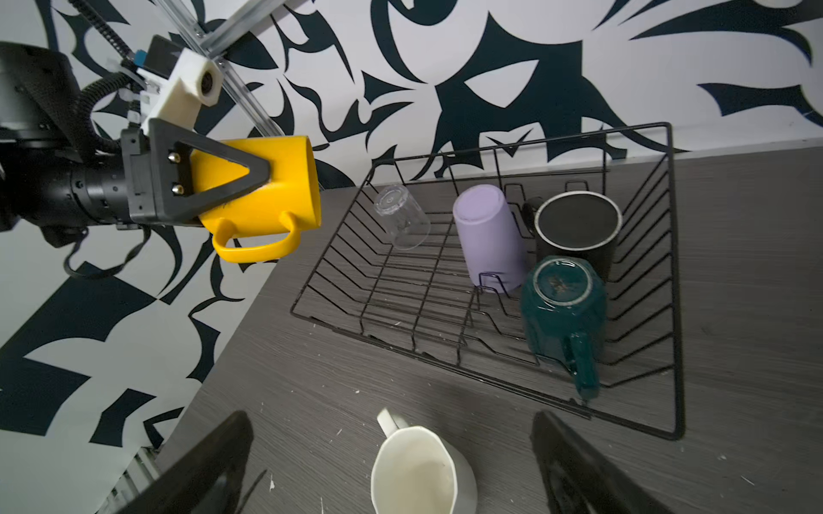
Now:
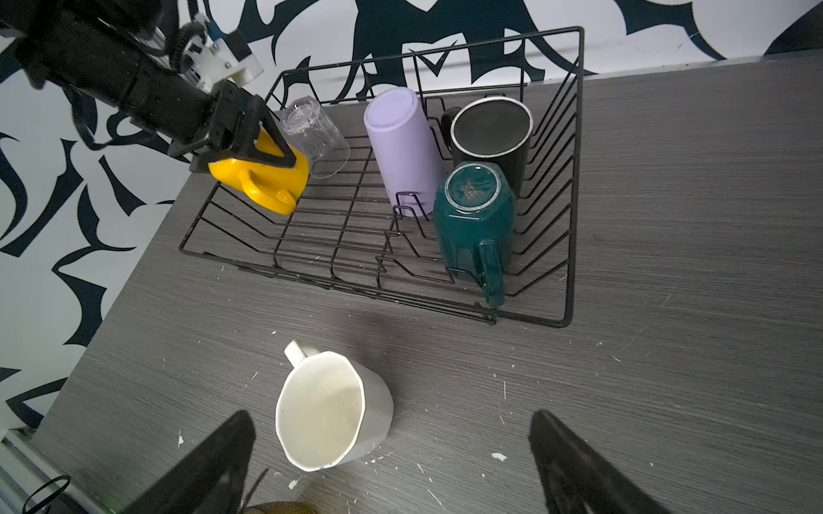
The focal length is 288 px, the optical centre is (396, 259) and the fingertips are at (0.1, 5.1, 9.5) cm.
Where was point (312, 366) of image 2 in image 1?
[403, 437]
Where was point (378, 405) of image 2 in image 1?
[465, 489]
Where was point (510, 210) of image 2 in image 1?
[603, 304]
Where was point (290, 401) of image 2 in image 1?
[383, 470]
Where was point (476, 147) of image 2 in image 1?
[562, 240]
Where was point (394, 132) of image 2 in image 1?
[481, 225]
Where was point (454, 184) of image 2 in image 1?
[543, 278]
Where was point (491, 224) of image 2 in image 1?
[583, 319]
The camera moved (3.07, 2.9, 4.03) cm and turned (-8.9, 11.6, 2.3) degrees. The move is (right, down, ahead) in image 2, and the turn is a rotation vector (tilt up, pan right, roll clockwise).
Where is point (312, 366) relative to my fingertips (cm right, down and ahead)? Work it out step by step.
Same point in image 1: (403, 437)
Lens distortion: small
With the camera's turn undone = (403, 437) rotated by (8.9, -11.6, -2.3) degrees = (352, 383)
Parallax in x = 352 - 312 = 40 px
Pixels from centre = 352 - 396 = -44 px
Depth = (focal length × move right - pixels from centre × move ahead) / parallax = (288 × 3.07 - (-44) × 4.03) / 40 = (884.16 - (-177.32)) / 40 = 1061.48 / 40 = 26.5 cm
Right of the camera ≈ -7.7 cm
Down from the camera ≈ 9.2 cm
From the fingertips = (right, down, depth) - fingertips = (-7.7, 9.2, 26.5) - (0.1, 5.1, 9.5) = (-7.8, 4.1, 17.0) cm
Would closing now pinch that exact spot? no
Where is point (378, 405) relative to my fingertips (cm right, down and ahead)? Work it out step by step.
Same point in image 1: (465, 489)
Lens distortion: small
With the camera's turn undone = (465, 489) rotated by (8.9, -11.6, -2.3) degrees = (409, 417)
Parallax in x = 409 - 378 = 31 px
Pixels from centre = 409 - 396 = 13 px
Depth = (focal length × move right - pixels from centre × move ahead) / parallax = (288 × 3.07 - 13 × 4.03) / 31 = (884.16 - 52.39) / 31 = 831.77 / 31 = 26.8 cm
Right of the camera ≈ -1.6 cm
Down from the camera ≈ 12.7 cm
From the fingertips = (right, down, depth) - fingertips = (-1.6, 12.7, 26.8) - (0.1, 5.1, 9.5) = (-1.7, 7.6, 17.3) cm
Would closing now pinch that exact spot? no
